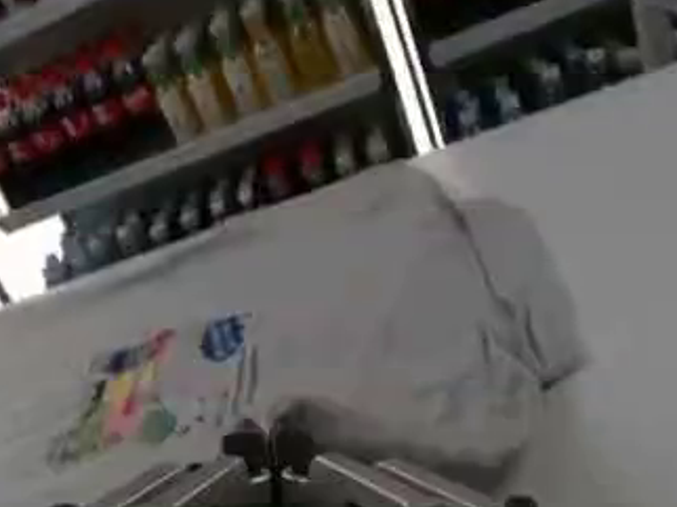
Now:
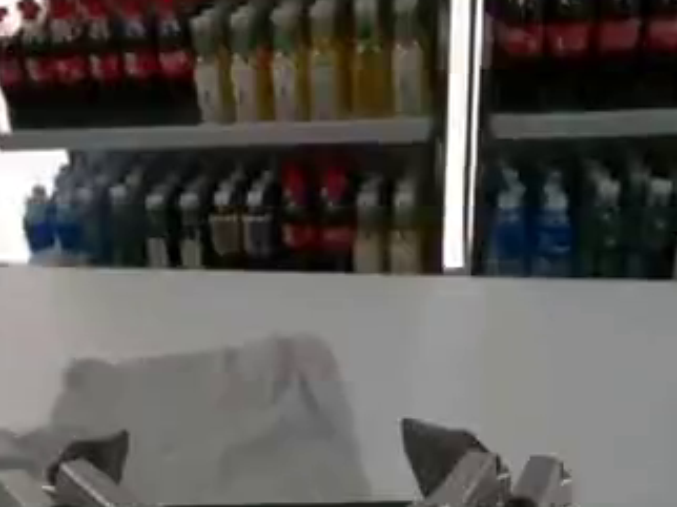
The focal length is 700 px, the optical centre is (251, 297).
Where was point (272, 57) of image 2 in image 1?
[221, 65]
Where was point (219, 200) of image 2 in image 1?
[215, 209]
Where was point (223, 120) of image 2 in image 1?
[195, 134]
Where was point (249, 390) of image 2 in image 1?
[314, 269]
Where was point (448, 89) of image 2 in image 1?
[383, 38]
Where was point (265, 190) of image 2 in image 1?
[252, 185]
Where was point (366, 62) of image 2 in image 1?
[304, 38]
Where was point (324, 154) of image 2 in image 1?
[294, 135]
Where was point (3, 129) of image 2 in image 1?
[3, 213]
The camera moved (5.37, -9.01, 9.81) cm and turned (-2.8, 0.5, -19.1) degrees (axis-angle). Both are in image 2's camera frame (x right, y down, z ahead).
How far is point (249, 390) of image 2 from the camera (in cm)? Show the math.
Same point in image 1: (314, 269)
Lens distortion: small
With the camera's turn undone = (314, 269) rotated by (2.8, -0.5, 19.1) degrees = (319, 257)
Shift in y = 257 - 390 = -133 px
Pixels from centre = 257 - 297 = -40 px
Depth = (focal length × move down - pixels from centre × move ahead) / shift = (700 × (-9.01) - (-40) × 9.81) / (-133) = (-6307 - (-392.4)) / (-133) = -5914.6 / (-133) = 44.5 cm
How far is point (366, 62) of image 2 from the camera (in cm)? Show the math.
Same point in image 1: (304, 38)
Lens distortion: small
With the camera's turn undone = (304, 38) rotated by (2.8, -0.5, 19.1) degrees = (388, 31)
Shift in y = 31 - 62 = -31 px
Pixels from centre = 31 - 297 = -266 px
Depth = (focal length × move down - pixels from centre × move ahead) / shift = (700 × (-9.01) - (-266) × 9.81) / (-31) = (-6307 - (-2609.46)) / (-31) = -3697.54 / (-31) = 119.3 cm
